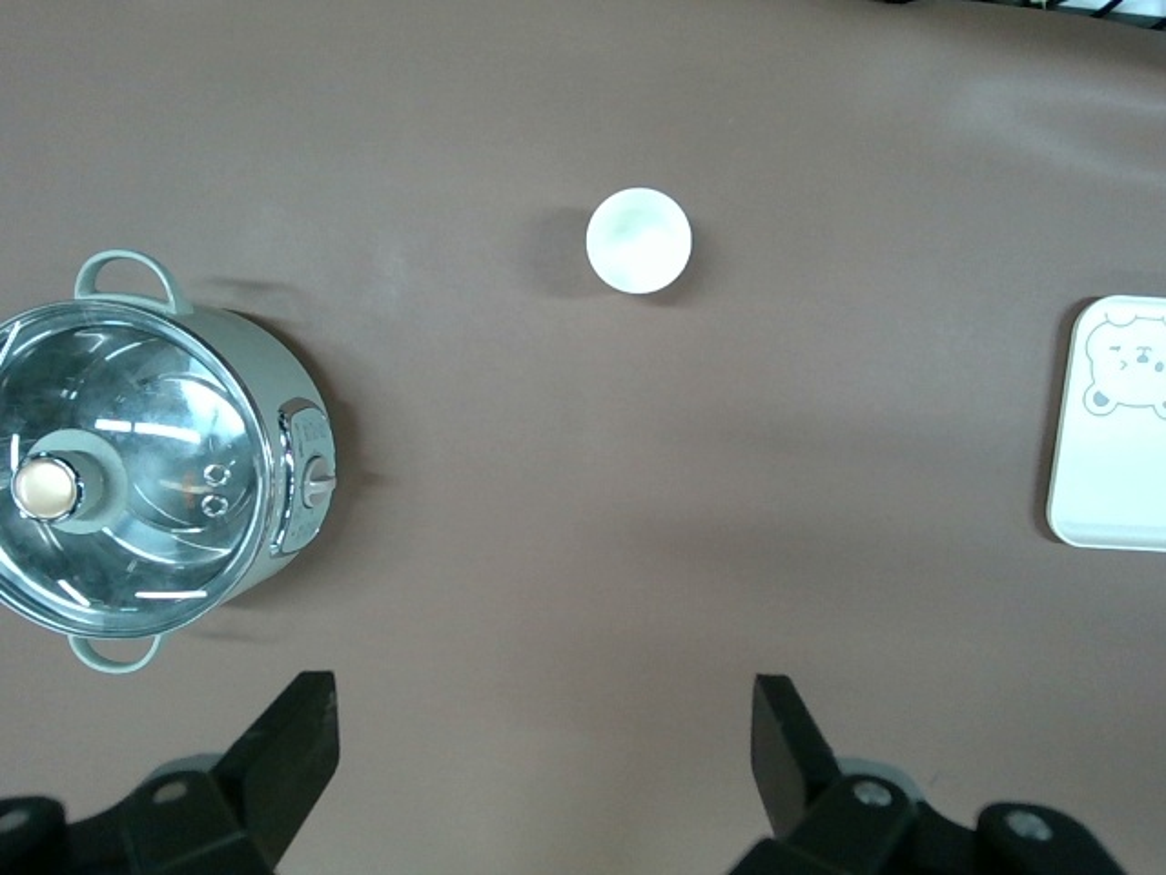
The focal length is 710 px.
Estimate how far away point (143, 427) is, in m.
0.56
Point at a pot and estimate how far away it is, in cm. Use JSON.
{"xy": [168, 463], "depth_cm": 56.8}
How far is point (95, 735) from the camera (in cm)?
65.9
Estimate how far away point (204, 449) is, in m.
0.57
